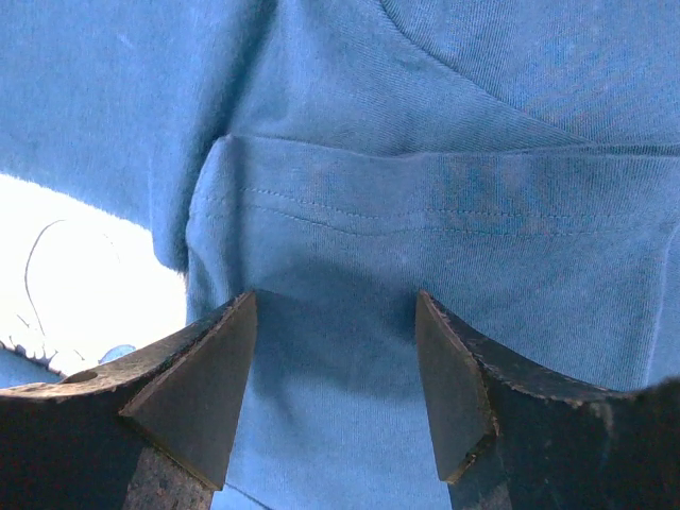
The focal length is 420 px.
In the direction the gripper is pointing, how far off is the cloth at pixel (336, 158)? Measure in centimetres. Still 2.6cm.
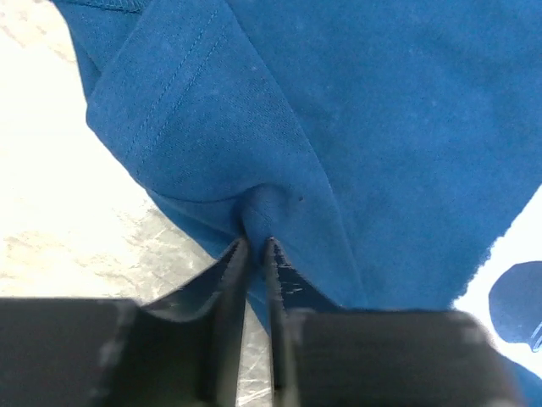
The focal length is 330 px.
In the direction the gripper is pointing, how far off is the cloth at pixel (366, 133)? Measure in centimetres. Still 4.6cm.
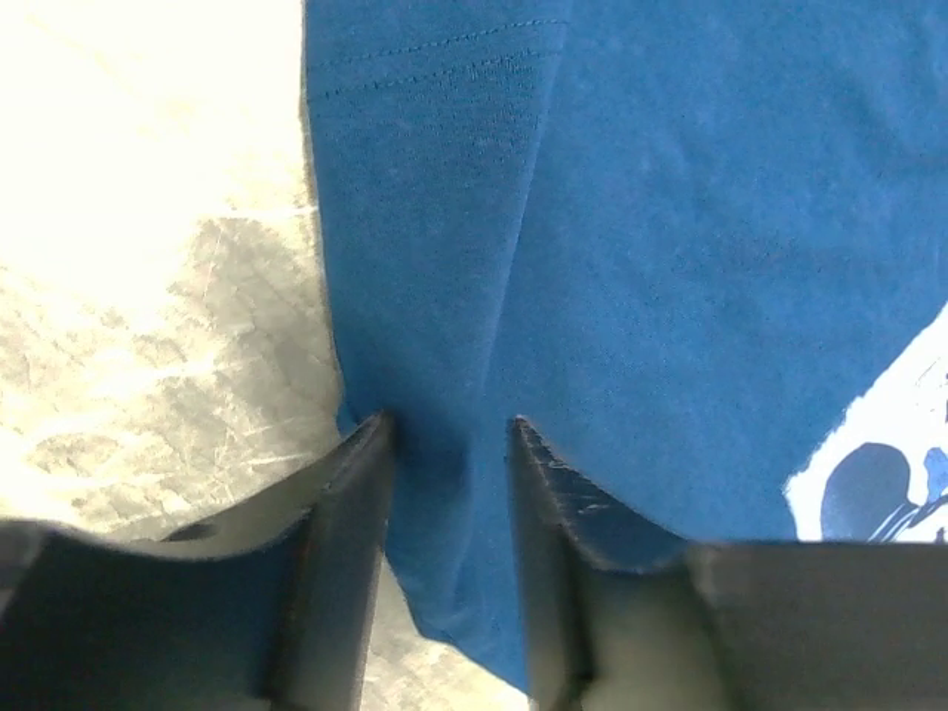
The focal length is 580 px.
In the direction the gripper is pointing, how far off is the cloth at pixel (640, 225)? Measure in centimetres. Still 6.3cm.
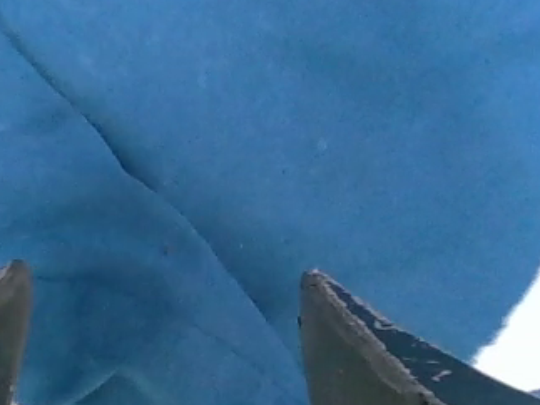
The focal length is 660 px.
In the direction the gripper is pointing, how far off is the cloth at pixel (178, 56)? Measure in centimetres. Still 7.5cm.
